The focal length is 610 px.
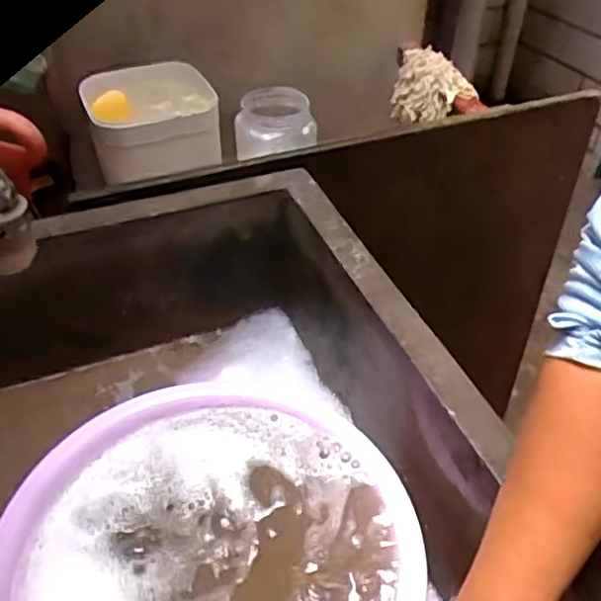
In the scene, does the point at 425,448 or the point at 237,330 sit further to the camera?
the point at 237,330

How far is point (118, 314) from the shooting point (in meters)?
0.760

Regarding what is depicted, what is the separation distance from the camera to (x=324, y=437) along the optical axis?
0.602 meters

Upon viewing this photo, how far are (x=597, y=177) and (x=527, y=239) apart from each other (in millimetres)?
1424

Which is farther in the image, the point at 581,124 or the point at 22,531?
the point at 581,124

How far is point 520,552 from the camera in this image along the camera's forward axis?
0.325 meters

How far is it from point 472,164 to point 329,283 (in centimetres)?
36.4

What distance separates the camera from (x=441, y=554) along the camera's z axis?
21.96 inches

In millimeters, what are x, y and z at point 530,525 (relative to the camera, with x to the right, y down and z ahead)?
(122, 119, 325)

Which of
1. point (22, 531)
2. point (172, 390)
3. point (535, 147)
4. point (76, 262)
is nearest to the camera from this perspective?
point (22, 531)

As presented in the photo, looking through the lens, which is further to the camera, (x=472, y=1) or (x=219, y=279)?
(x=472, y=1)

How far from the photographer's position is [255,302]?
2.701 feet

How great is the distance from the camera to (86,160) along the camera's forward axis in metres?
1.055

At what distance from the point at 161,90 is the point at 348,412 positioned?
1.543ft

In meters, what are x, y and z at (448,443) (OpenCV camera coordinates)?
(0.123, 0.119, 0.510)

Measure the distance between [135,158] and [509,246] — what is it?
64.3cm

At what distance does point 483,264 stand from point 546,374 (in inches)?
29.65

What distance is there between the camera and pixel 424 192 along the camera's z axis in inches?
36.18

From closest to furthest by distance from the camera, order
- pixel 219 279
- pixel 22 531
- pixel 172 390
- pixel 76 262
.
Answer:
1. pixel 22 531
2. pixel 172 390
3. pixel 76 262
4. pixel 219 279

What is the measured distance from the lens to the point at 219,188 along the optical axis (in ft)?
2.343

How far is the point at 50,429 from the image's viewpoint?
2.395 feet

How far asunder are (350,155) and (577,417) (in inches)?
23.51

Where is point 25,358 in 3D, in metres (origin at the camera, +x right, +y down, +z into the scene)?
(-0.340, 0.071, 0.758)
